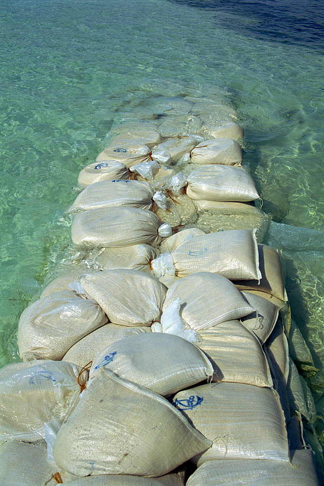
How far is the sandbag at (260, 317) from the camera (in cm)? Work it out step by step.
Opposite edges: (261, 297), (261, 344)
Real size ≈ 28.4 cm
Size in pixels = 344 - 297 = 47 px
Focal length ≈ 340 px
Depth = focal length * real size / size in pixels = 340 * 28.4 / 47 = 205.4 cm
